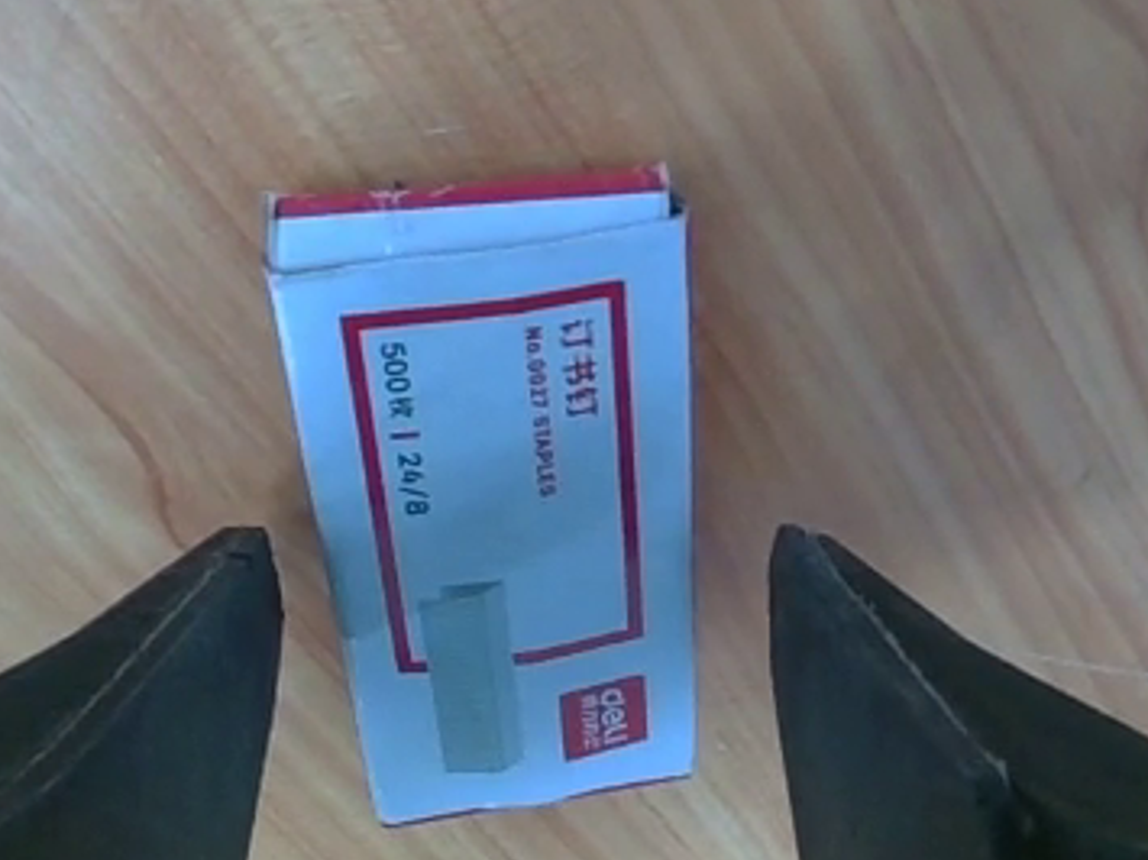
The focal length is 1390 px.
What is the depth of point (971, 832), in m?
0.082
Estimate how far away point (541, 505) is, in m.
0.141
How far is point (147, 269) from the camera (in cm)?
13.9
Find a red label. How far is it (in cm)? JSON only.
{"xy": [609, 709], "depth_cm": 15.7}
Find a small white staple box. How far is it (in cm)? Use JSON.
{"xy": [473, 302], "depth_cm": 13.0}
